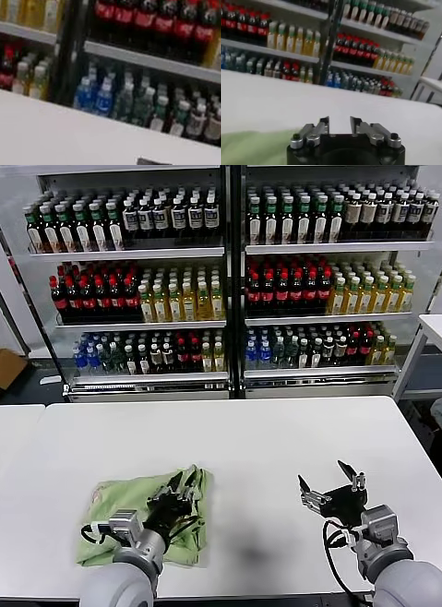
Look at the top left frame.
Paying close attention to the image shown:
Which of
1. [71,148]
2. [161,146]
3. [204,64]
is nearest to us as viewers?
[71,148]

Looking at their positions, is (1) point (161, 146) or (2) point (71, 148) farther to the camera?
(1) point (161, 146)

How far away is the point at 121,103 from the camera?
139.8cm

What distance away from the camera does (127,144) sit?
1.876 ft

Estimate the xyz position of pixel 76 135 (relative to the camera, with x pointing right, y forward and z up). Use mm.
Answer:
(-55, 556, -83)

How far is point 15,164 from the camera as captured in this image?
45.4cm

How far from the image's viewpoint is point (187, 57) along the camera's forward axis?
4.464ft

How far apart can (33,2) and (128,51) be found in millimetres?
394

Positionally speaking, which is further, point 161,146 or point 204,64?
point 204,64

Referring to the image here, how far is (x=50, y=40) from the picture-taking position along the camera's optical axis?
132.8 cm

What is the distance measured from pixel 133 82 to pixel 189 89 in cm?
24.3

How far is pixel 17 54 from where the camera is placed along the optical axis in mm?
1422

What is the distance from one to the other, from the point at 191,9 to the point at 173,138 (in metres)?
0.78

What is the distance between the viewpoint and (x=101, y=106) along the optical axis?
139.4 cm

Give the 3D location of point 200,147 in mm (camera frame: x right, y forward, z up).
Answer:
(149, 625, -109)

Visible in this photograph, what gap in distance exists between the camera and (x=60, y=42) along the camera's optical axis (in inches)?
48.90

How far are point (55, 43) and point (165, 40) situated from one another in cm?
39.8

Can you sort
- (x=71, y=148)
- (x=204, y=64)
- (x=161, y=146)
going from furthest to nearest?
1. (x=204, y=64)
2. (x=161, y=146)
3. (x=71, y=148)

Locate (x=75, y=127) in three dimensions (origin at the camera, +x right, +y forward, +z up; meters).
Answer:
(-0.058, 0.576, -0.073)

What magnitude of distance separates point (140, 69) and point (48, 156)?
111.2cm

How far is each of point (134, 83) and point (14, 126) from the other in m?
1.00

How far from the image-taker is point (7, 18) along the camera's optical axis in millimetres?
1328
